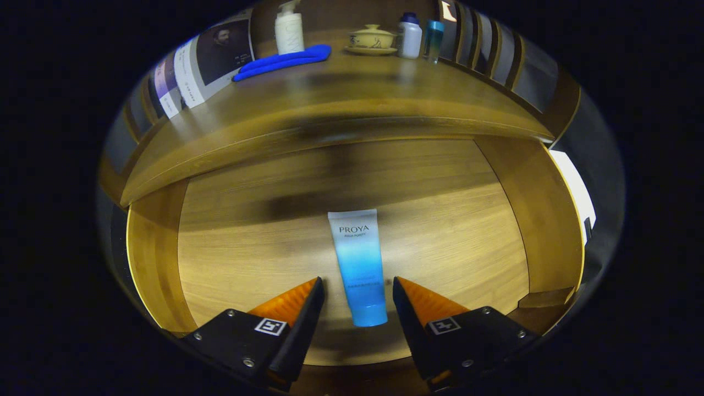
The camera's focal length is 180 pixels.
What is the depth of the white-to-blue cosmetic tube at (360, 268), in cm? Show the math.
Real size ≈ 3.8 cm
Opposite edges: (339, 270), (382, 266)
Apparent size = √((382 - 339)² + (270 - 266)²) = 43 px
Distance = focal length · real size / apparent size = 180 · 3.8 / 43 = 15.9 cm
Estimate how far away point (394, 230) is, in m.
0.180
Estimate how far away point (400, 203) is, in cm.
19.5
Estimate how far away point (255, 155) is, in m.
0.085
